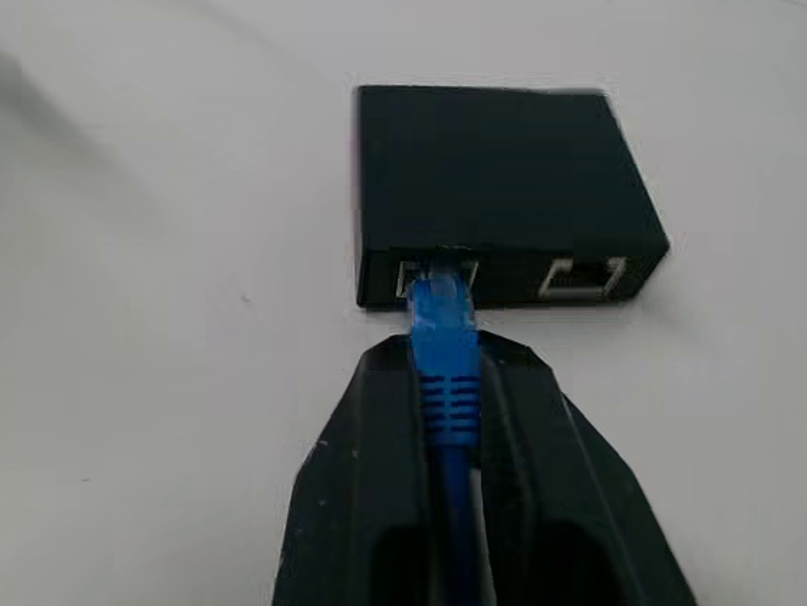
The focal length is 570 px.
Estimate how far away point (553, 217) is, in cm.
10.5
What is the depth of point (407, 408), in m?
0.071
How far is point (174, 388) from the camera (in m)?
0.103
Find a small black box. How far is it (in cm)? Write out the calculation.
Location: (498, 185)
Endpoints: (356, 197), (649, 197)
Span in pixels = 649 − 356 = 293 px
Actual span ≈ 5.7 cm
Depth = focal length × actual span ÷ span in pixels = 570 × 5.7 ÷ 293 = 11.1 cm
